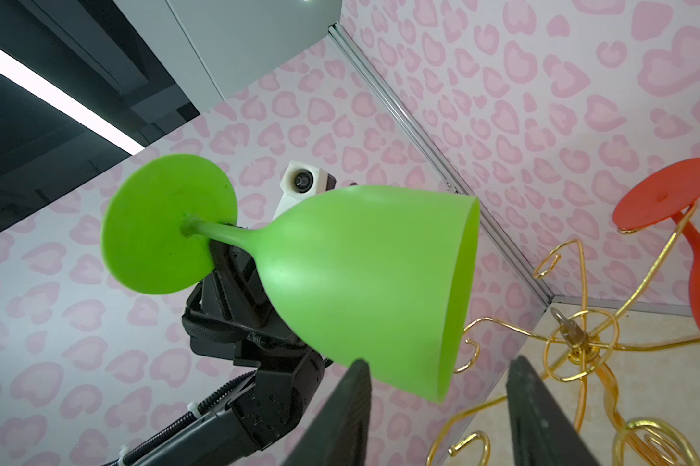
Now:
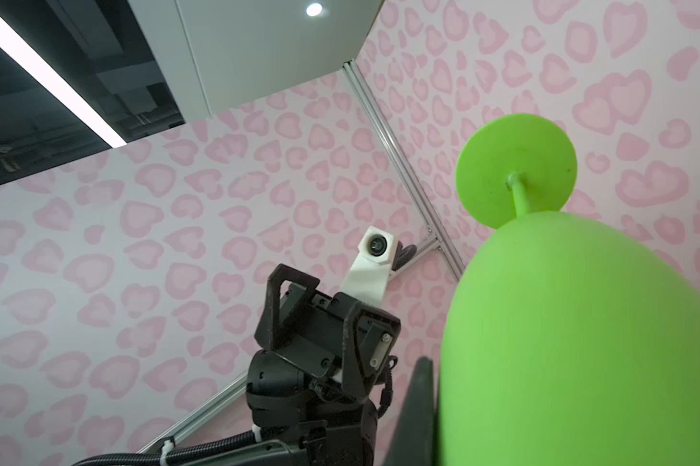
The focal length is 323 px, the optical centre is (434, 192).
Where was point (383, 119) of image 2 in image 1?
[380, 78]
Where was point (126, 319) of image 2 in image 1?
[170, 315]
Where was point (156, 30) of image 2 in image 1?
[166, 51]
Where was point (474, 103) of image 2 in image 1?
[464, 27]
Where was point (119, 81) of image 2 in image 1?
[151, 110]
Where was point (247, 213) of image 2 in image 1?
[261, 199]
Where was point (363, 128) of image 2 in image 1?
[362, 93]
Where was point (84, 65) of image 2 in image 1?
[118, 101]
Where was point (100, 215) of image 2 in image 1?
hidden
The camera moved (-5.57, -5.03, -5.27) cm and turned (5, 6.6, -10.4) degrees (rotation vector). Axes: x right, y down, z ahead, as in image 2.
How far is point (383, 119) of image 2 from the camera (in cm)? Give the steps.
Same point in image 1: (380, 78)
Lens distortion: small, but non-square pixels can throw off triangulation
Estimated depth ≈ 96.9 cm
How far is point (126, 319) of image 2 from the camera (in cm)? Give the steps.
Same point in image 1: (170, 315)
Lens distortion: small, but non-square pixels can throw off triangulation
Estimated depth ≈ 64.5 cm
